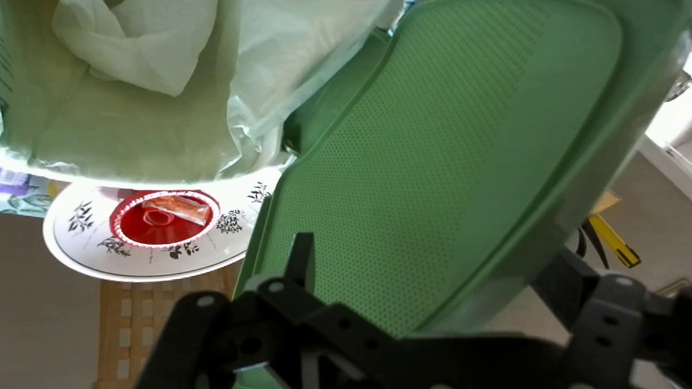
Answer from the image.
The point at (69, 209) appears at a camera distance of 50.7 centimetres.
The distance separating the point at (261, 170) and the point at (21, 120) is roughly 15.2 centimetres.
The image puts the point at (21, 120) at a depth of 24.8 centimetres.
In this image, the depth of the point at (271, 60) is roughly 25.7 centimetres.
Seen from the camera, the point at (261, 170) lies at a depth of 30.8 centimetres.
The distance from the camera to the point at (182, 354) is 8.8 centimetres.
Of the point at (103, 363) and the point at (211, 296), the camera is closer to the point at (211, 296).
